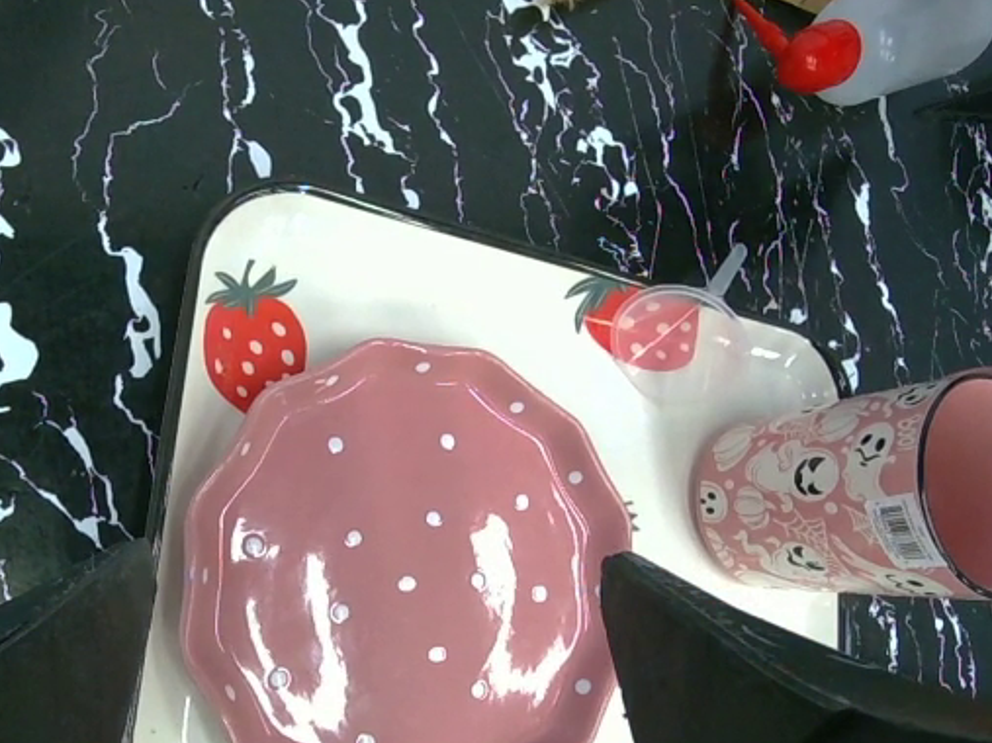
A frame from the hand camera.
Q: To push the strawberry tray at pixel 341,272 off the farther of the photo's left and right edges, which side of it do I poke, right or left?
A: Left.
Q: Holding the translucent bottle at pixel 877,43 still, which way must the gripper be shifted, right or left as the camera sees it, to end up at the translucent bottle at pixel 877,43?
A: Right.
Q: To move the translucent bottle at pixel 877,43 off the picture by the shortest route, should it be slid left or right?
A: Right.
